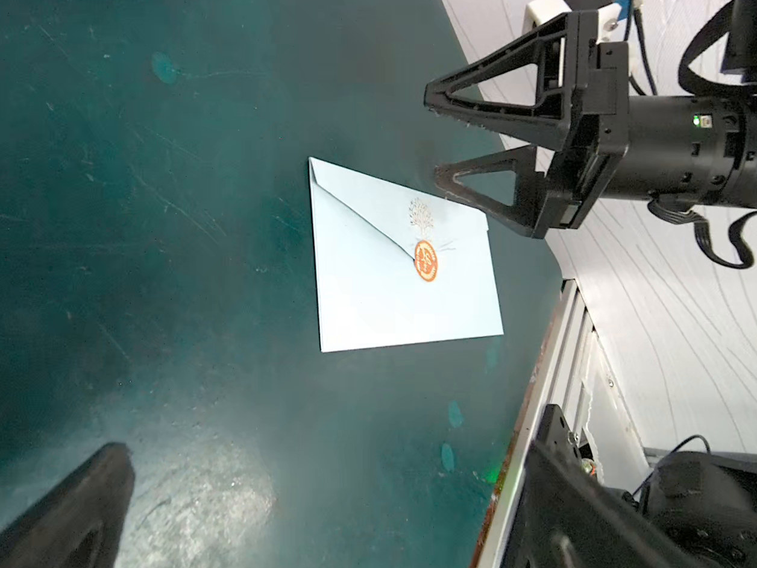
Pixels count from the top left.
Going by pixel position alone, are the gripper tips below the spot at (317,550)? no
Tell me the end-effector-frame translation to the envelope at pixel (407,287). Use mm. right 54, then down 70, then forward 180
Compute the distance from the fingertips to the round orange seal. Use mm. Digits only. 231
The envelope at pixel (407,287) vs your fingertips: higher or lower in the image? higher
